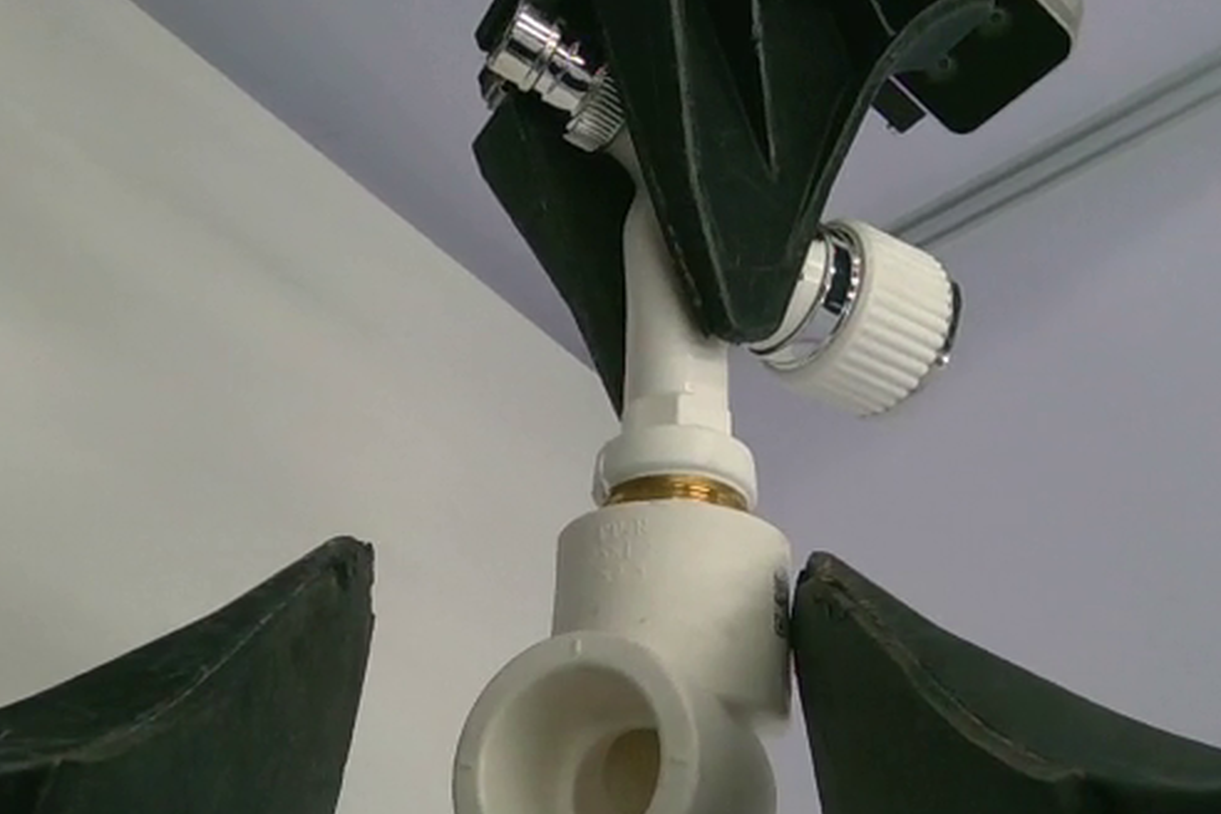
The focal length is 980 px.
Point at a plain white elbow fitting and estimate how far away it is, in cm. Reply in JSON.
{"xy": [616, 800], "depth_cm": 13.2}
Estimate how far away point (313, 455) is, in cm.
56.3
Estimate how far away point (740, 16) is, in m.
0.177
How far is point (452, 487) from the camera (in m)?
0.660
